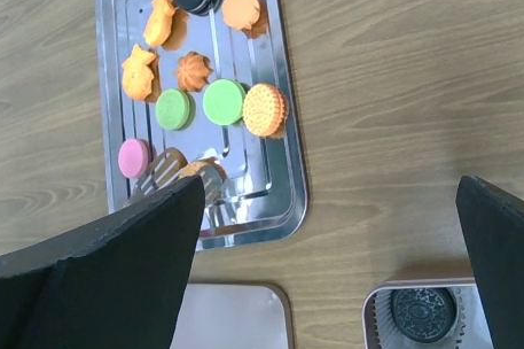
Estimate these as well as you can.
Prompt: If this photo were rotated a full 360 degrees, would the dotted orange cookie at (264, 105) end up to the right or left of the pink cookie at (134, 149)?
Response: Right

Prompt: If you walked around to the far side and faced the camera, would the dotted orange cookie at (264, 105) be on your right or left relative to the pink cookie at (134, 149)?
Response: Left

